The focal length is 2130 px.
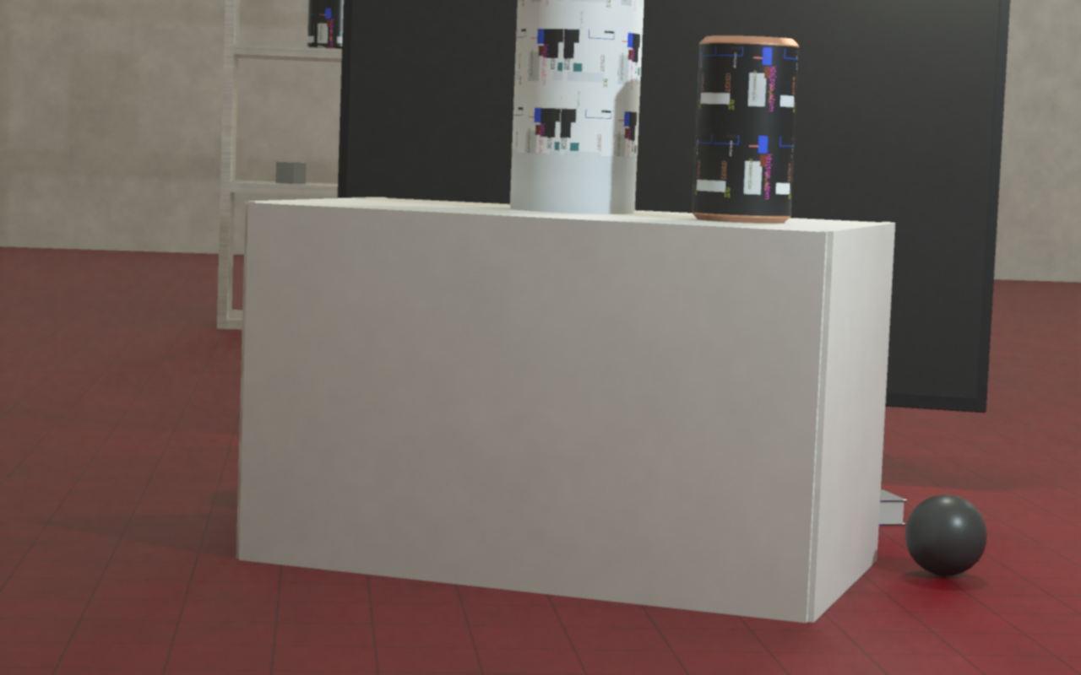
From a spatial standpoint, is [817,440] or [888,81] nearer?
[817,440]

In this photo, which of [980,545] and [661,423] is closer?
[661,423]

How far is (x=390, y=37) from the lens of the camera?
196.3 centimetres

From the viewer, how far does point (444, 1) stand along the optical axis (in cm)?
194.9

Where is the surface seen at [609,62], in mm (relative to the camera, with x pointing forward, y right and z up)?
(1459, 47, 189)

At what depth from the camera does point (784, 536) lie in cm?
132.8

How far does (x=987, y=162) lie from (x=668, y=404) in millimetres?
621

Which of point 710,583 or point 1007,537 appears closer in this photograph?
point 710,583

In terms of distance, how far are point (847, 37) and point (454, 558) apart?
0.701 metres

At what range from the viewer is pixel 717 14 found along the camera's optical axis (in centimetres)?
189.3

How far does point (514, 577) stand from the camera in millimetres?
1388

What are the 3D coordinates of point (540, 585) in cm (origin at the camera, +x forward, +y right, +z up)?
(138.3, 0.0, -16.1)

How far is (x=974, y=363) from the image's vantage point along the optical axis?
1866mm

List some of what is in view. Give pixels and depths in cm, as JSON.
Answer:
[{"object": "ball", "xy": [946, 535], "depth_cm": 146.5}]

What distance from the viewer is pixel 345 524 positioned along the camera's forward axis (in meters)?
1.425

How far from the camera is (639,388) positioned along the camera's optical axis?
1351 millimetres

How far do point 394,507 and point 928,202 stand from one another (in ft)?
2.192

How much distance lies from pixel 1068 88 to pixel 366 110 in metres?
3.531
